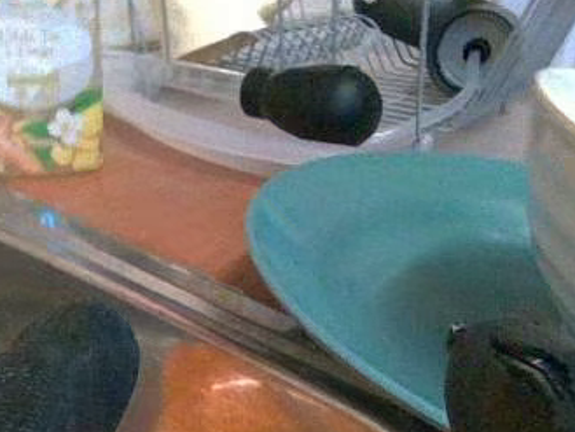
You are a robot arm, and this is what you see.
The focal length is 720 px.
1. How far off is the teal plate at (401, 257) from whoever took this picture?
10.6 in.
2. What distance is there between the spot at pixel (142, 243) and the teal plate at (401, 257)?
4.6 in.
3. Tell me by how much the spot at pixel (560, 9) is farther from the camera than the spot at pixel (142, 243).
9.9 in.
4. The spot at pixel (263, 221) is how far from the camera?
9.4 in.
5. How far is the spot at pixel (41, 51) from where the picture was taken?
13.7 in.
